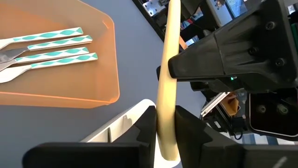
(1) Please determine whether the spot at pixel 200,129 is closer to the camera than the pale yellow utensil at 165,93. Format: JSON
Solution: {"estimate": true}
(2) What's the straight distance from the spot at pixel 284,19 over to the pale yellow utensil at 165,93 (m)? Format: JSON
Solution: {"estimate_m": 0.086}
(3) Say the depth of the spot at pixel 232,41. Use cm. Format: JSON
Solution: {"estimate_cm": 10.2}
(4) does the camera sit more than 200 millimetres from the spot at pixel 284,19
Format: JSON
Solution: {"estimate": false}
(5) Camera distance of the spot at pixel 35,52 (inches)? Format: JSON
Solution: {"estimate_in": 9.7}
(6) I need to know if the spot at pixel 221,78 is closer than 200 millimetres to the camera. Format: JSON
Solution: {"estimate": true}
